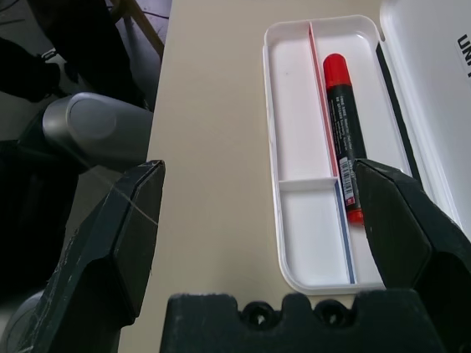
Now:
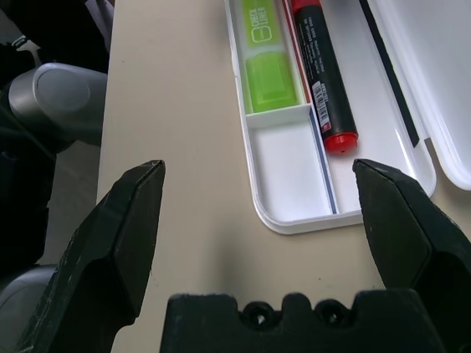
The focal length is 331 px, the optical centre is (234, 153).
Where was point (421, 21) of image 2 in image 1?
[442, 116]
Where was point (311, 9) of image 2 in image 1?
[343, 88]
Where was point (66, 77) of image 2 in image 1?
[99, 106]
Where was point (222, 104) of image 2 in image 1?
[255, 164]
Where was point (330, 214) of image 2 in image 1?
[348, 283]
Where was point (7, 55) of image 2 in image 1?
[37, 67]
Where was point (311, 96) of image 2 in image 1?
[338, 170]
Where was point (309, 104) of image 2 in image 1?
[336, 177]
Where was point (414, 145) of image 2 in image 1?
hidden
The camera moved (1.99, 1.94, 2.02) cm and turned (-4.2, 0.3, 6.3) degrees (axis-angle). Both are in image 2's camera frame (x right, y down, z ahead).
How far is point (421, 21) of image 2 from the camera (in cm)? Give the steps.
Same point in image 1: (442, 116)
Lens distortion: small
Without the rotation = (442, 116) rotated by (4.2, -0.3, -6.3) degrees = (436, 69)
Parallax in y = 69 - 21 = 48 px
Pixels from centre = 69 - 153 = -84 px
Depth = (focal length * move down - pixels from centre * move ahead) / parallax = (331 * 1.94 - (-84) * 2.02) / 48 = (642.14 - (-169.68)) / 48 = 811.82 / 48 = 16.9 cm
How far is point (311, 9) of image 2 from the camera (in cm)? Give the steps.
Same point in image 1: (343, 88)
Lens distortion: small
Without the rotation = (343, 88) rotated by (4.2, -0.3, -6.3) degrees = (334, 51)
Parallax in y = 51 - 9 = 42 px
Pixels from centre = 51 - 153 = -102 px
Depth = (focal length * move down - pixels from centre * move ahead) / parallax = (331 * 1.94 - (-102) * 2.02) / 42 = (642.14 - (-206.04)) / 42 = 848.18 / 42 = 20.2 cm
